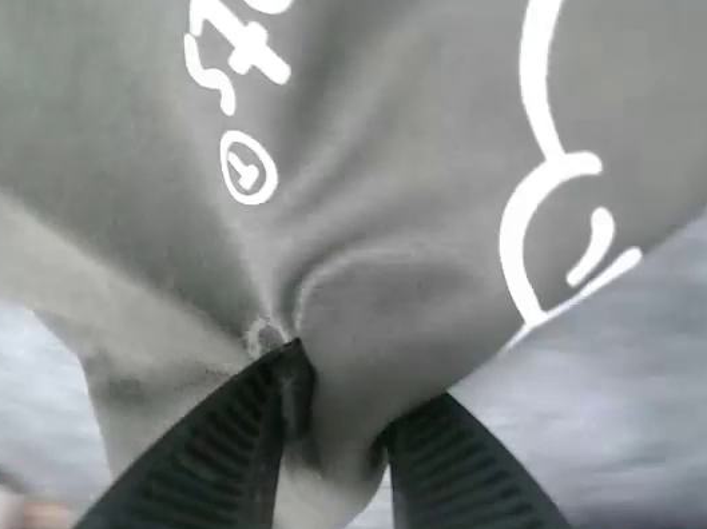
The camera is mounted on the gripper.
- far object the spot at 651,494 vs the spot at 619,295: The spot at 651,494
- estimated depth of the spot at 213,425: 10.2 cm
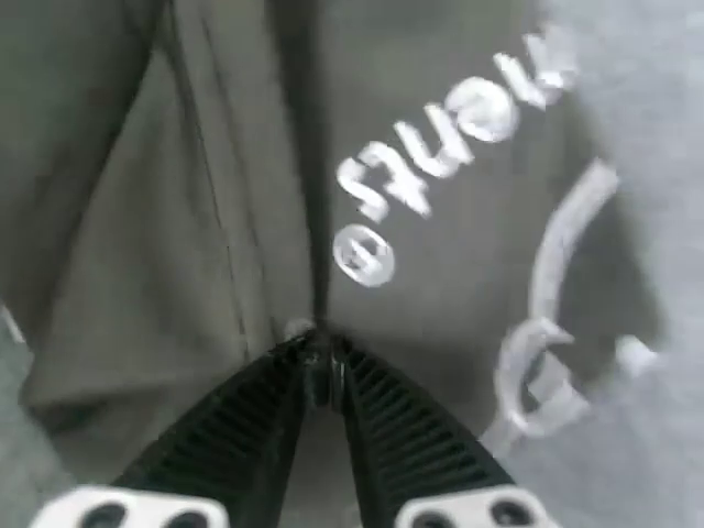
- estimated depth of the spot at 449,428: 9.5 cm
